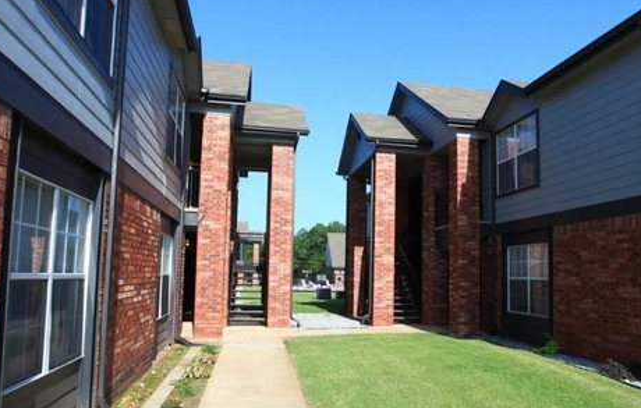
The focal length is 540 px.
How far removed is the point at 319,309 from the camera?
22385mm

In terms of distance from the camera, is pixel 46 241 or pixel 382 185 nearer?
pixel 46 241

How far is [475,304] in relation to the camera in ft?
44.8

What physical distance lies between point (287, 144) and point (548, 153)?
7303 mm

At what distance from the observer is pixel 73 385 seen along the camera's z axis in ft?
17.6

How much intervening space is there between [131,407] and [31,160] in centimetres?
329

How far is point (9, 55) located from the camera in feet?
12.2

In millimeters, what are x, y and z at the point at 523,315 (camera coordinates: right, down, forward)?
(4791, 2633, 12220)

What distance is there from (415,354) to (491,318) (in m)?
4.36

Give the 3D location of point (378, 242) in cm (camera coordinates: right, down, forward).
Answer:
(170, 114, 1555)

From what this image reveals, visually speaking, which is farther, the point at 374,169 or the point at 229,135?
the point at 374,169

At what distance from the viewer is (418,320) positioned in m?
16.6

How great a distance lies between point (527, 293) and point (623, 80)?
525cm

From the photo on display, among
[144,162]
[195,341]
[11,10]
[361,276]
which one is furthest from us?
[361,276]

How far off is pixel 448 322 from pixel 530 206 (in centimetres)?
479

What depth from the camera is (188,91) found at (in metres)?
12.7

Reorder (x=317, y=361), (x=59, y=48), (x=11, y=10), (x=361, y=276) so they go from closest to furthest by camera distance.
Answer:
(x=11, y=10)
(x=59, y=48)
(x=317, y=361)
(x=361, y=276)

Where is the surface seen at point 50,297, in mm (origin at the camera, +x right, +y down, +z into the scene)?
(-2259, 796, 4748)

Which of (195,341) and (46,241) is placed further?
(195,341)

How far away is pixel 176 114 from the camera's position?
37.4 feet

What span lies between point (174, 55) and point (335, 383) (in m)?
6.66

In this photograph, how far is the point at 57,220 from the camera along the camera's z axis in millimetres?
4876

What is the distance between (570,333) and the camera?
10.2 metres
